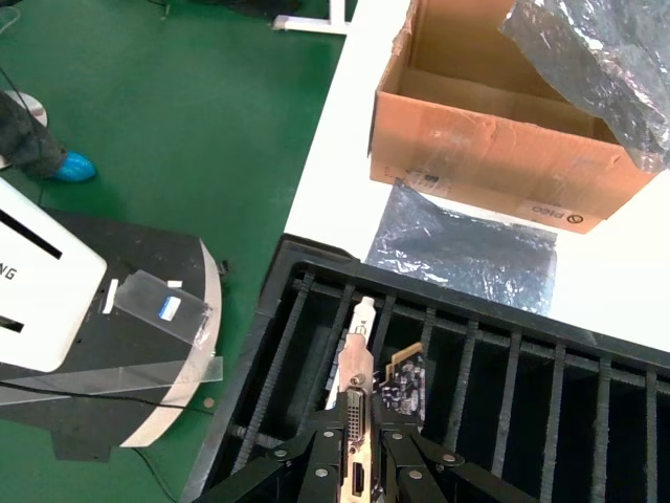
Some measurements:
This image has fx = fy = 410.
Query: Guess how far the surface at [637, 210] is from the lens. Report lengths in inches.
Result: Roughly 22.6 in
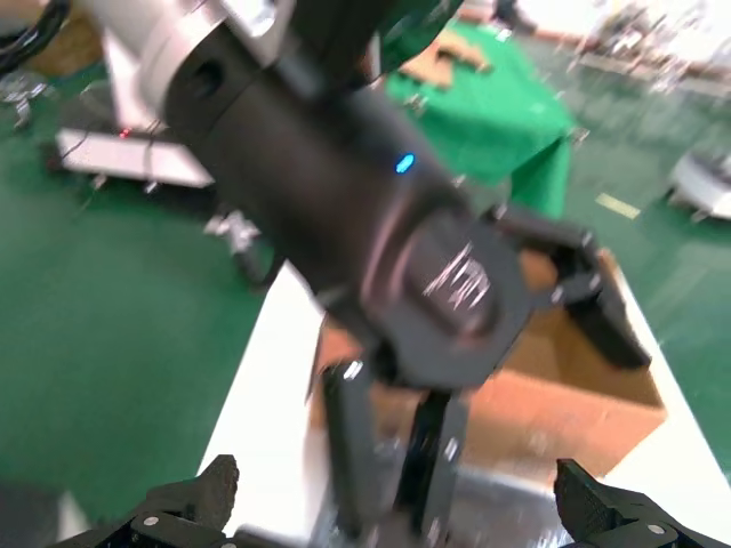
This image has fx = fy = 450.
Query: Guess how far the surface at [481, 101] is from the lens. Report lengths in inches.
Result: Roughly 55.4 in
